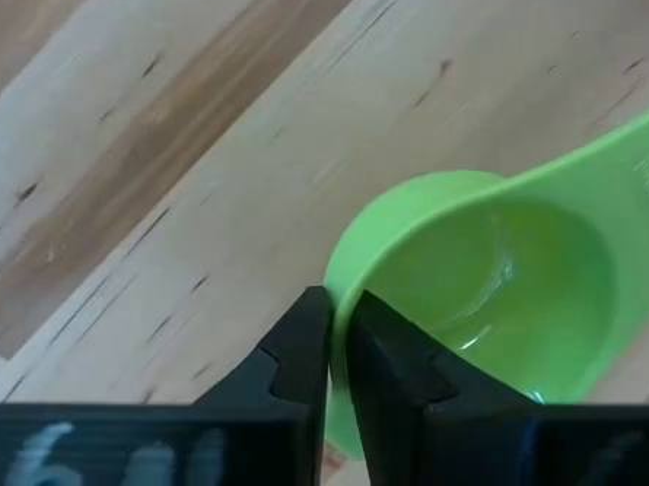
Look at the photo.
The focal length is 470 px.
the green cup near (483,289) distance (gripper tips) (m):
0.043
